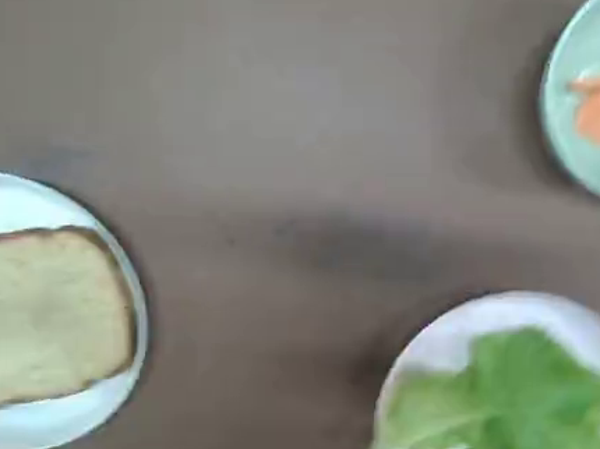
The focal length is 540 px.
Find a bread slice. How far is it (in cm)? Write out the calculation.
Pixel: (25, 311)
Edge pixels: (1, 234), (43, 398)
Size in pixels = sqrt((43 - 1)^2 + (398 - 234)^2) = 169 px
Real size: about 10.7 cm
Distance from the camera = focal length * real size / size in pixels = 540 * 10.7 / 169 = 34.2 cm
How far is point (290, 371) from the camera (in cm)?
37.5
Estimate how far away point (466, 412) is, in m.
0.37
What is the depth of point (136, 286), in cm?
34.5
